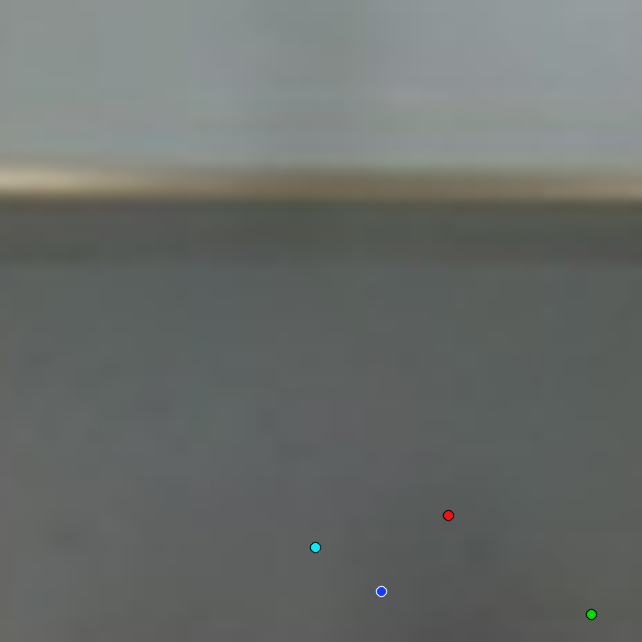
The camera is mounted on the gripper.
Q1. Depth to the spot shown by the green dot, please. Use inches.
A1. In camera coordinates, the spot shown by the green dot has a depth of 14.2 inches.

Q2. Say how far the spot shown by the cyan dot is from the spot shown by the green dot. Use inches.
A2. The segment joining the spot shown by the cyan dot and the spot shown by the green dot has a length of 2.4 inches.

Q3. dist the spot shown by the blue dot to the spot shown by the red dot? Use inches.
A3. The spot shown by the blue dot and the spot shown by the red dot are 0.9 inches apart.

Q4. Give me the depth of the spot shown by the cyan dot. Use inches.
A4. Measured from the camera, the spot shown by the cyan dot is 14.1 inches away.

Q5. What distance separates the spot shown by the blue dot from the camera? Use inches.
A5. The spot shown by the blue dot has a depth from the camera of 14.2 inches.

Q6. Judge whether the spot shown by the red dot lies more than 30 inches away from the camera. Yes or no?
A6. no

